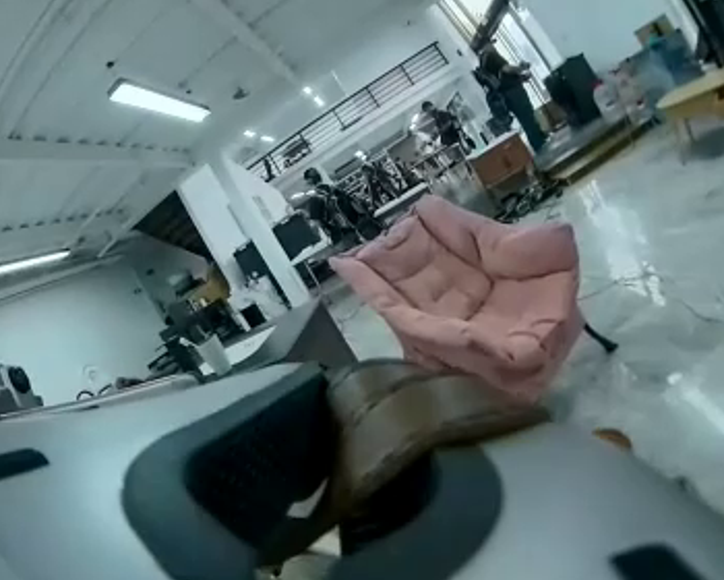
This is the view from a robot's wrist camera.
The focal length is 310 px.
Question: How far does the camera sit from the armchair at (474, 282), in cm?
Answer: It's about 127.0 cm away.

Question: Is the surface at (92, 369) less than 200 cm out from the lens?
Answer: No.

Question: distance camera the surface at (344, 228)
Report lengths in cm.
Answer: Estimated at 316.1 cm.

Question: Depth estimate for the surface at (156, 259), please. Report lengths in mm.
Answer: Roughly 4434 mm from the viewpoint.

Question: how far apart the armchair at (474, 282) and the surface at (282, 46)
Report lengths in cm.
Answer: roughly 301.9 cm

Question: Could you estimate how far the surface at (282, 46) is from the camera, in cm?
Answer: That's 251.4 cm.

